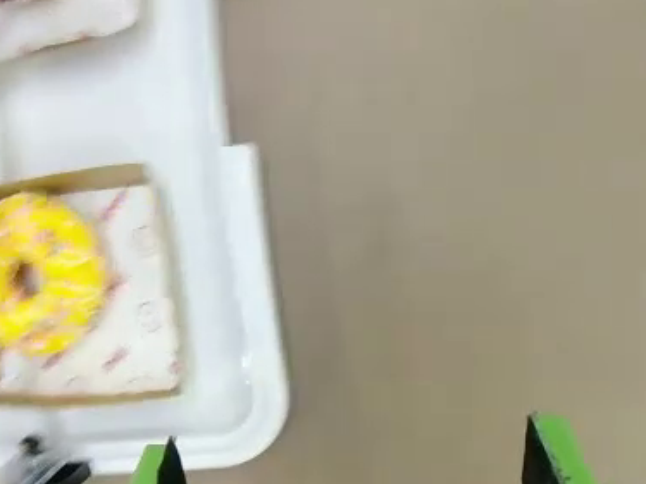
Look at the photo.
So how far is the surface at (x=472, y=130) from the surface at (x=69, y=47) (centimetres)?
approximately 24 cm
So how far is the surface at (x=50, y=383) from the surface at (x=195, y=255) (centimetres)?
approximately 13 cm
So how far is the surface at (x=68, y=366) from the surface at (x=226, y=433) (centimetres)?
approximately 11 cm
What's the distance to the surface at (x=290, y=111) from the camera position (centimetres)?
approximately 35 cm
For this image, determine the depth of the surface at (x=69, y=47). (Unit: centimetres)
approximately 34 cm
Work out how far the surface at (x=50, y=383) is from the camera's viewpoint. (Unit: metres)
approximately 0.36 m
